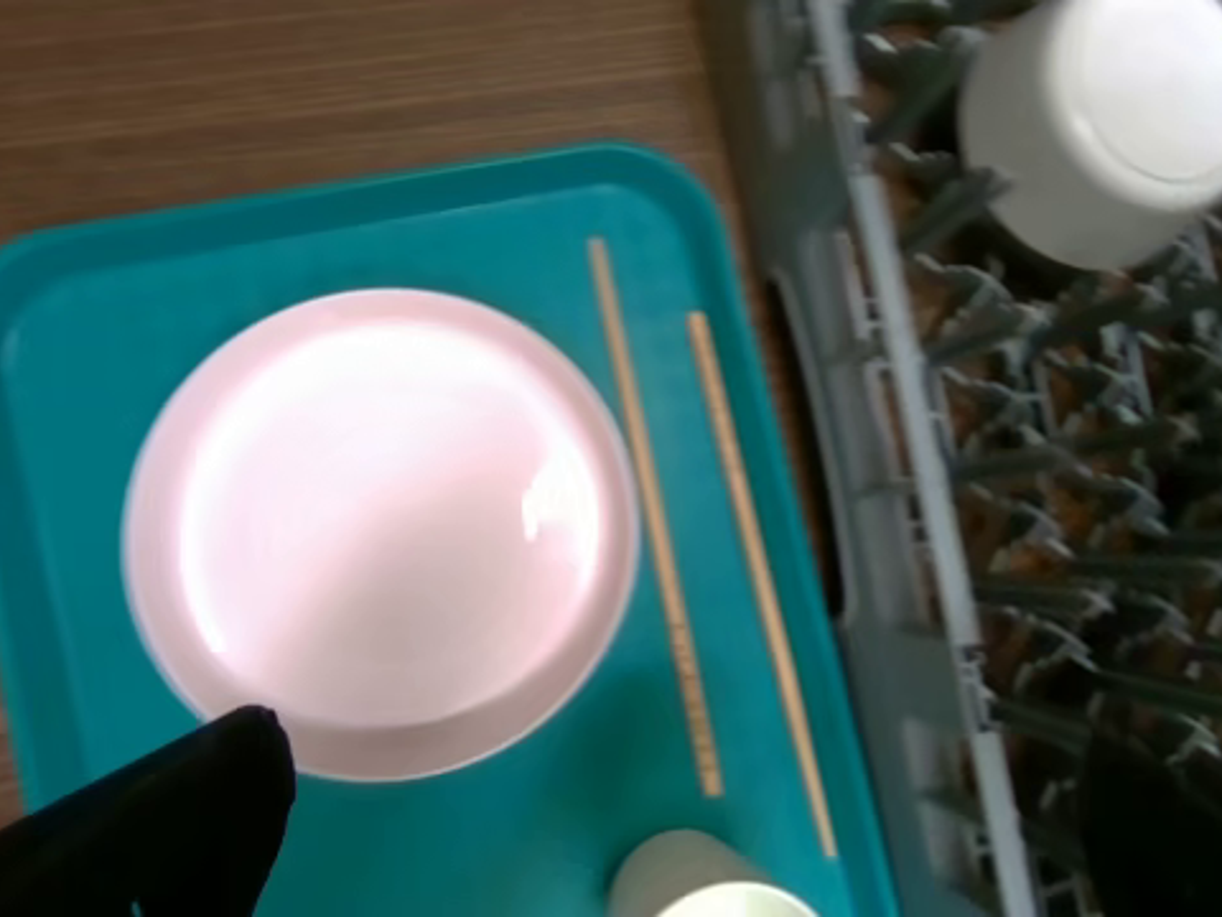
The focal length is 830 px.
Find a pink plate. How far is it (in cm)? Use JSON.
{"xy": [383, 508], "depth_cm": 32.9}
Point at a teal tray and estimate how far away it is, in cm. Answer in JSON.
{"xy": [100, 304], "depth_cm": 32.0}
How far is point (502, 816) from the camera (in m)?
0.33
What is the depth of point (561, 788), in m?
0.33
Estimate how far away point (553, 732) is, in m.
0.34
